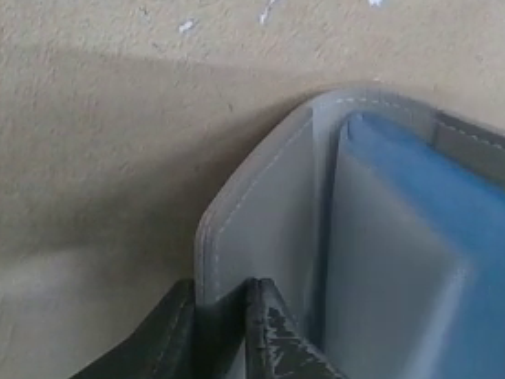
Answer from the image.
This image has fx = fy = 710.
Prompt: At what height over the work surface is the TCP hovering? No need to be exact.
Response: The tips are 3 centimetres up.

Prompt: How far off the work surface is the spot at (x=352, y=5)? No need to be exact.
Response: Its height is 0 centimetres.

